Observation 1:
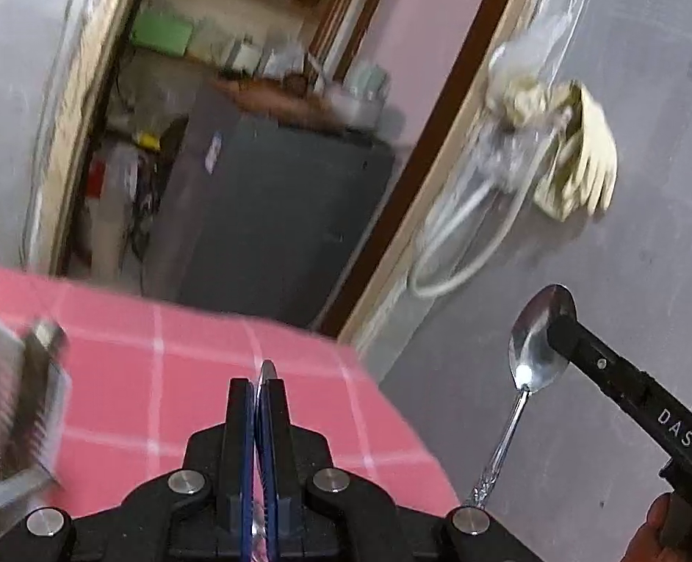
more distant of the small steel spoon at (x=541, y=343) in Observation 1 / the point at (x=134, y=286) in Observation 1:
point at (x=134, y=286) in Observation 1
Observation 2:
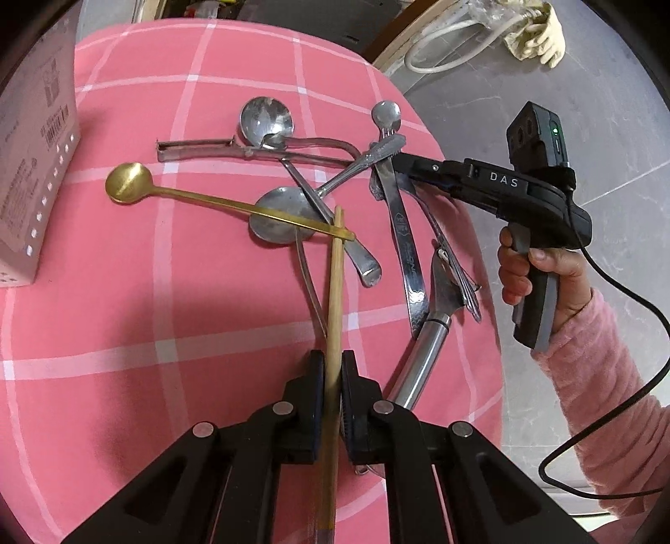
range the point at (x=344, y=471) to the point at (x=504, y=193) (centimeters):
20
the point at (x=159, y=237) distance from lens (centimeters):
11
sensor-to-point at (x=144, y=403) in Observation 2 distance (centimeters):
8
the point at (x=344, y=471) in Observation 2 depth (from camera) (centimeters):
12
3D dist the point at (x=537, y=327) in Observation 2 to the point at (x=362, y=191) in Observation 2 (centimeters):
19
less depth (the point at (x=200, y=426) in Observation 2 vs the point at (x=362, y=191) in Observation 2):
point at (x=200, y=426) in Observation 2
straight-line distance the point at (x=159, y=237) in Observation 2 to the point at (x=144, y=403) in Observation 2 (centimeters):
8
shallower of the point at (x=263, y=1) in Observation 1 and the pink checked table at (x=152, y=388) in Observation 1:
pink checked table at (x=152, y=388) in Observation 1
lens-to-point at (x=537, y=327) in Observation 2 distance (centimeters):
17
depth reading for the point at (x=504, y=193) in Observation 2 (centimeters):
14
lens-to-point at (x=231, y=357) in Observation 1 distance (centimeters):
43
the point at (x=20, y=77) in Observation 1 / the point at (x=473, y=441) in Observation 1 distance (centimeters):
104
